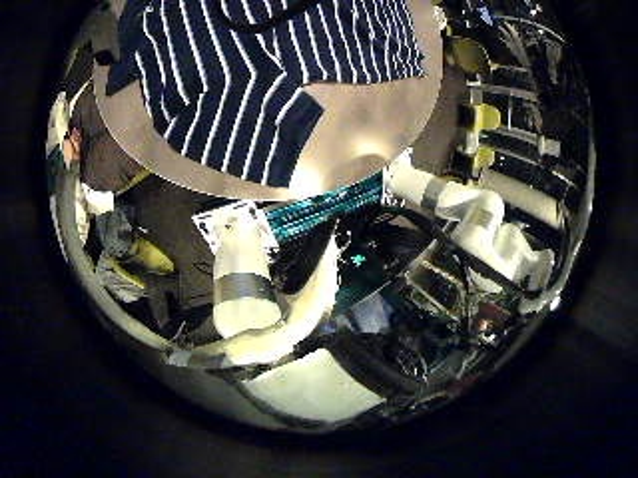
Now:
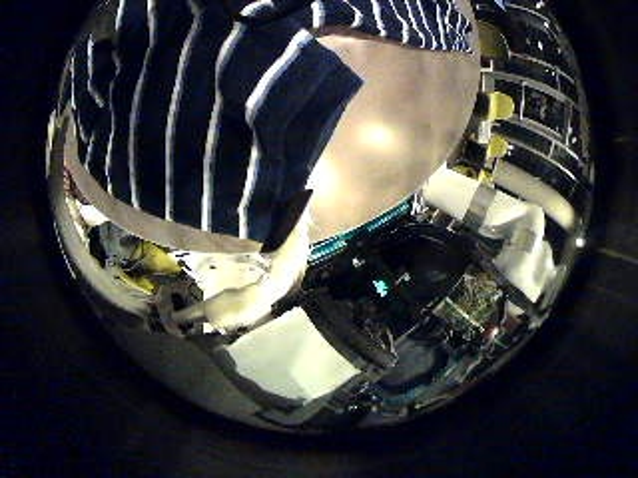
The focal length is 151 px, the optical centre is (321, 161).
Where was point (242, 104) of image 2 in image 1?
[274, 119]
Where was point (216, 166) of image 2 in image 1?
[257, 145]
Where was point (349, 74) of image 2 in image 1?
[318, 107]
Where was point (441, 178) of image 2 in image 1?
[402, 172]
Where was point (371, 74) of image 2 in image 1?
[332, 105]
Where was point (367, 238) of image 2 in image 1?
[345, 219]
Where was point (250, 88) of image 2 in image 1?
[278, 113]
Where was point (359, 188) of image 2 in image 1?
[329, 167]
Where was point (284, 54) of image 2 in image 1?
[291, 100]
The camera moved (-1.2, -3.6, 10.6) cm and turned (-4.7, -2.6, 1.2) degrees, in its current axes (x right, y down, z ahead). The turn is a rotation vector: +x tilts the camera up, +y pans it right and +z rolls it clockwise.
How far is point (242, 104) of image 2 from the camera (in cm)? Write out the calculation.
Match in image 1: (274, 119)
Lens distortion: too large to triangulate
Depth by eye ≈ 6.3 cm
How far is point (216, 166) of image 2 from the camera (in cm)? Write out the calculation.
Match in image 1: (257, 145)
Lens distortion: too large to triangulate
Depth by eye ≈ 7.7 cm
